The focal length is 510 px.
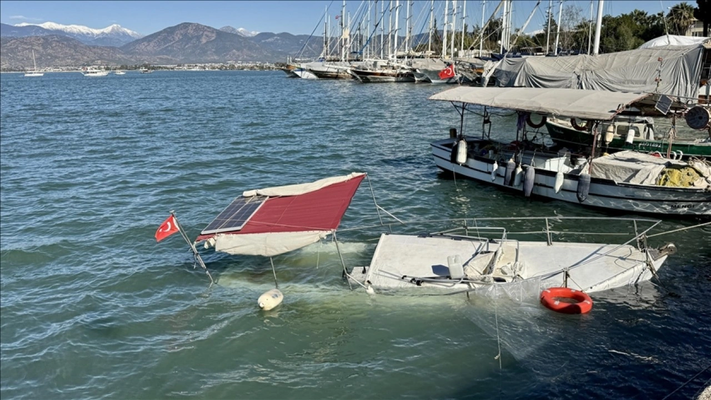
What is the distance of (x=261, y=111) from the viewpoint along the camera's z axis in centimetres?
6294

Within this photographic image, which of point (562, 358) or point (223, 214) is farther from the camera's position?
point (223, 214)

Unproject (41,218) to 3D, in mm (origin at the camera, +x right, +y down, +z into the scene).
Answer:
(-13677, 798, 22062)

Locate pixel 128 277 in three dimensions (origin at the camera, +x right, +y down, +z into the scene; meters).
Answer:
(-7.36, 2.50, 16.39)

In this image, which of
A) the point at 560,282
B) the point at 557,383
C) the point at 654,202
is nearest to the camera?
the point at 557,383

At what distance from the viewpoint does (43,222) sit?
21594 mm

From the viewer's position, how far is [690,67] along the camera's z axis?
2711 centimetres

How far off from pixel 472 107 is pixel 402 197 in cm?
3807

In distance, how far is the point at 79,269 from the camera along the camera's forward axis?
17031 millimetres

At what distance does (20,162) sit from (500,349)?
33.7 meters

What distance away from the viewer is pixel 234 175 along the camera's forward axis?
29.6 metres

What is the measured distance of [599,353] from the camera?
38.2 feet

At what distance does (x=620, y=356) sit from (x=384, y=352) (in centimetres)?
537

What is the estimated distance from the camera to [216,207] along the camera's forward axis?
2348cm

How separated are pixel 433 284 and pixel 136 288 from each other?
915 centimetres

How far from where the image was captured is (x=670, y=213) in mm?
19734

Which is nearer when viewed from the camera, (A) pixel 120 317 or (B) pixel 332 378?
(B) pixel 332 378

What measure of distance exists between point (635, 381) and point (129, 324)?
12399mm

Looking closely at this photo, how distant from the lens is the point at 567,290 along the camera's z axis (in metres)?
13.1

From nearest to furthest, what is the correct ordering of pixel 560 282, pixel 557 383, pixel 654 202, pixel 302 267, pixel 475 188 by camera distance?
pixel 557 383 < pixel 560 282 < pixel 302 267 < pixel 654 202 < pixel 475 188

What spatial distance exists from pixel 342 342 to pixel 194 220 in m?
11.6

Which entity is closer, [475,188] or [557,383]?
[557,383]

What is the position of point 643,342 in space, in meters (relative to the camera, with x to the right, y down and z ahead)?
(6.86, 3.39, 12.07)
